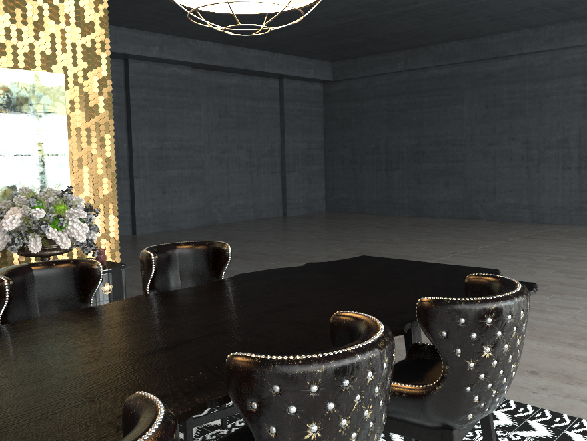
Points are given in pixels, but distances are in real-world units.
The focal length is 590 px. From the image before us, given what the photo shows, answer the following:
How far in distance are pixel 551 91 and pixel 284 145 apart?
693 cm

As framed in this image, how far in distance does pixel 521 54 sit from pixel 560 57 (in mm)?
860

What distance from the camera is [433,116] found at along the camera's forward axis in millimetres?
14960

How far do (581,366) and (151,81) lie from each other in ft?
36.6

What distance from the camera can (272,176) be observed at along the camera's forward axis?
16304mm

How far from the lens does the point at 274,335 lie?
2.08 meters

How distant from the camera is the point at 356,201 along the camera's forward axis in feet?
55.4

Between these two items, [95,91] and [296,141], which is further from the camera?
[296,141]

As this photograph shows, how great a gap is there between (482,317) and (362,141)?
15046mm

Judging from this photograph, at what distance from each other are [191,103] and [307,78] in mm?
3802

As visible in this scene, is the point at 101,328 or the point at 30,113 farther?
the point at 30,113

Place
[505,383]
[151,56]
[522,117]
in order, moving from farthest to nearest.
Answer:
[522,117], [151,56], [505,383]

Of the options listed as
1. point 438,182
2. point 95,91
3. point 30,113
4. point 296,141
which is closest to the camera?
point 30,113

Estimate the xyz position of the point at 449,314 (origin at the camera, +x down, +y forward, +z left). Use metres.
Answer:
(0.28, 1.79, -0.47)

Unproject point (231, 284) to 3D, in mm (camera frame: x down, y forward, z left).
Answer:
(319, 2949, 306)

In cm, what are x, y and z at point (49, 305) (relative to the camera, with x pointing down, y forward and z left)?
(38, 270, 110)

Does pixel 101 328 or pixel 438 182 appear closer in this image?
pixel 101 328

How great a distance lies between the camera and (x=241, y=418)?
11.7 ft

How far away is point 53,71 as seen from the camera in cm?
494

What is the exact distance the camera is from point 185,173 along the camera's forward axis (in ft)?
45.9

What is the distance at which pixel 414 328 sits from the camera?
2573mm

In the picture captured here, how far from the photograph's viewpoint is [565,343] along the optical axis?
189 inches

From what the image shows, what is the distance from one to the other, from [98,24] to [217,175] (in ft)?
31.9
